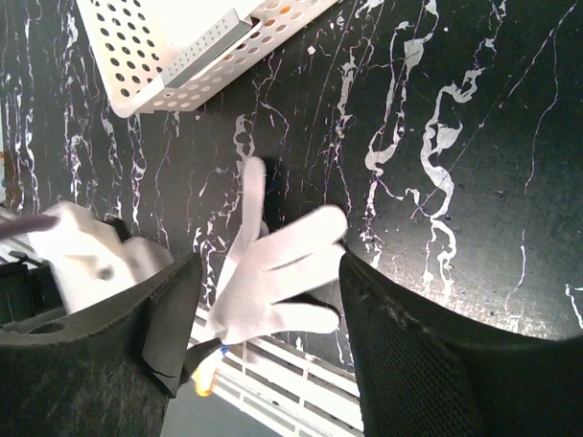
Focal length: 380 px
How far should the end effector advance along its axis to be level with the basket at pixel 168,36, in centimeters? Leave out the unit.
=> 29.8
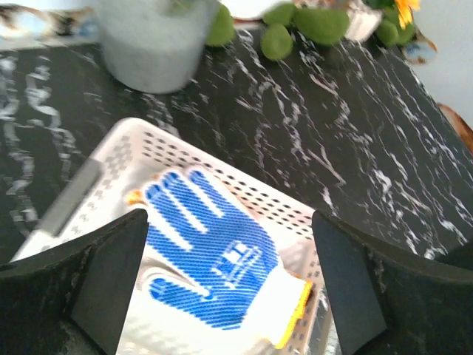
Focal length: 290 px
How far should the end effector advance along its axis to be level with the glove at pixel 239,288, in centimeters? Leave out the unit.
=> 3.0
